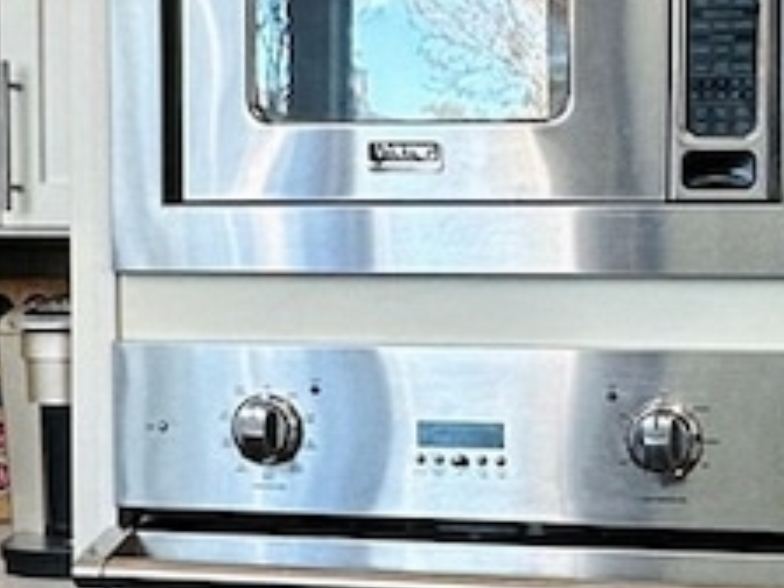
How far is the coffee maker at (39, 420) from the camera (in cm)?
220.3
